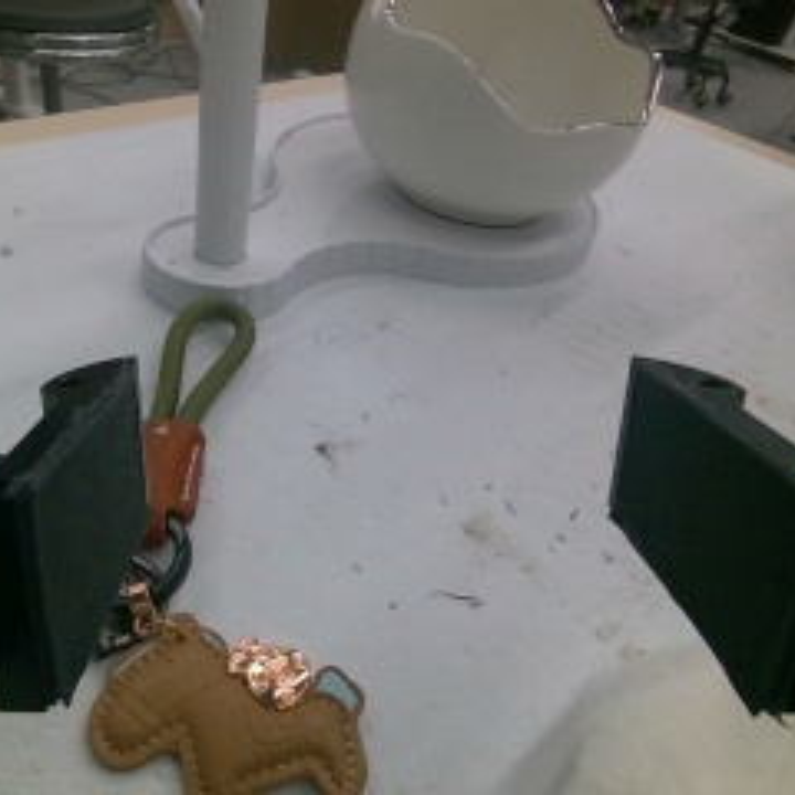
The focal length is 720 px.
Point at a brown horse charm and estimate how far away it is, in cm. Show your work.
Position in the image: (180, 707)
Endpoints: (110, 678), (365, 763)
Size in pixels = sqrt((365 - 110)**2 + (763 - 678)**2) = 269 px
Real size ~ 5.7 cm
Distance from the camera = focal length * real size / size in pixels = 720 * 5.7 / 269 = 15.3 cm
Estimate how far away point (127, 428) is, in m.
0.098
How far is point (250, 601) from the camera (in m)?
0.179
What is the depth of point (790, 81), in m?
3.543
